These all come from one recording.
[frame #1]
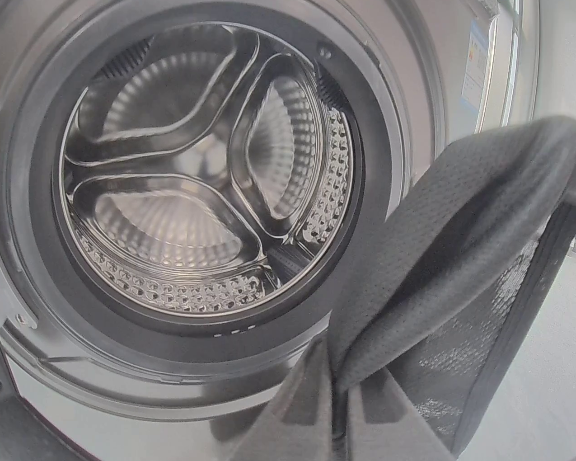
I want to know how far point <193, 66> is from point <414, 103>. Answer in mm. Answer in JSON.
{"result_mm": 362}

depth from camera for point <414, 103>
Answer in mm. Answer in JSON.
{"result_mm": 186}

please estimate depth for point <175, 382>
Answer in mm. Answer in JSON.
{"result_mm": 199}

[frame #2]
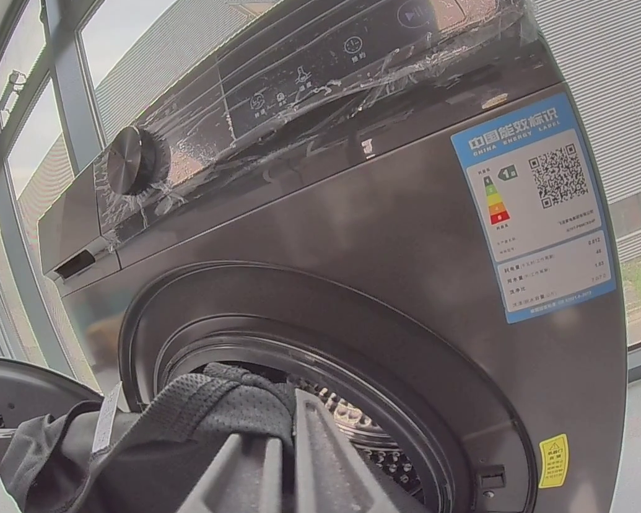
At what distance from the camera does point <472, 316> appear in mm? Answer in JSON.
{"result_mm": 184}

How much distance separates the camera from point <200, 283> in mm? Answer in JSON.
{"result_mm": 262}

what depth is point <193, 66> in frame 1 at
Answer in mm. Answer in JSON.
{"result_mm": 339}

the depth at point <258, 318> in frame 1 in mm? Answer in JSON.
{"result_mm": 286}

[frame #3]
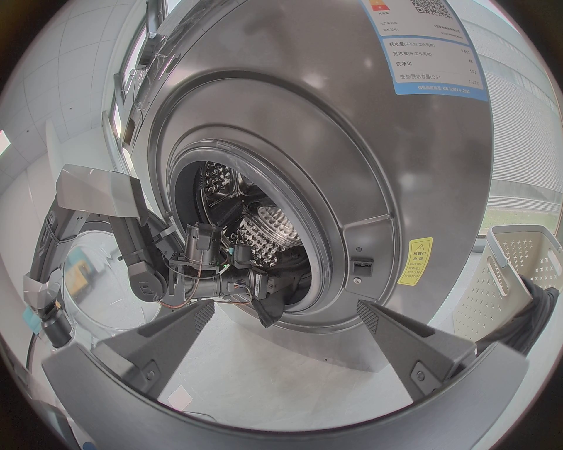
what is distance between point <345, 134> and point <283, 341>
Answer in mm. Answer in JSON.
{"result_mm": 530}

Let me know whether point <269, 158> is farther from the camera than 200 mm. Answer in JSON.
{"result": false}

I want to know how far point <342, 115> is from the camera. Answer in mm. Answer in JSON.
{"result_mm": 78}

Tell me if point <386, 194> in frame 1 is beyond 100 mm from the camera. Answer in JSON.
{"result": true}

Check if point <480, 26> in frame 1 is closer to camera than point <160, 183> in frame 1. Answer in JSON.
{"result": true}

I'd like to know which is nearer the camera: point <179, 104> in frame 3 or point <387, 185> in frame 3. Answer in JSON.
{"result": "point <387, 185> in frame 3"}

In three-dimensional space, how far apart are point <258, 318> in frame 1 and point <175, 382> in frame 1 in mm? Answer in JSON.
{"result_mm": 120}

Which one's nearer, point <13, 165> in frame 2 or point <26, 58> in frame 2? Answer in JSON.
{"result": "point <26, 58> in frame 2"}

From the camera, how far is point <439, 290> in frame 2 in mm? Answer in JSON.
{"result_mm": 187}

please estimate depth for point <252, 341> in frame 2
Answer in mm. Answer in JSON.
{"result_mm": 258}

